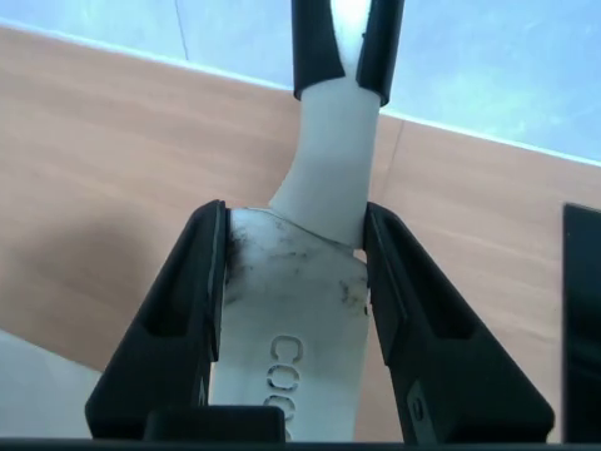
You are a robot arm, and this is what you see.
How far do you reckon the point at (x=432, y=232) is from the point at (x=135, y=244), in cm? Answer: 33.9
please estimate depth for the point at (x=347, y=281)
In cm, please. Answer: 12.6
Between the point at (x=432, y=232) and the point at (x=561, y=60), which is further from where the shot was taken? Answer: point at (x=432, y=232)
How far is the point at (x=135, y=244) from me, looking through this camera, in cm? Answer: 44.9
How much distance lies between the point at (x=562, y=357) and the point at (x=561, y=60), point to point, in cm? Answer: 28.3
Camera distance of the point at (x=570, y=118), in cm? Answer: 44.5
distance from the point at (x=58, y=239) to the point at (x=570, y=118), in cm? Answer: 57.0
